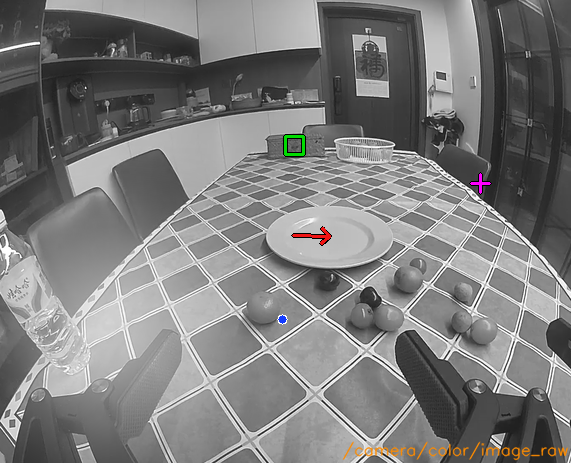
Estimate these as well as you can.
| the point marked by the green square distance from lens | 1.106 m |
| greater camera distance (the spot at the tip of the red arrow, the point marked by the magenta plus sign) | the point marked by the magenta plus sign |
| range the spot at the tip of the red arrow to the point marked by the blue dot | 0.209 m |
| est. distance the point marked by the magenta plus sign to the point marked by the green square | 0.766 m |
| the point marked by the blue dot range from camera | 0.301 m |
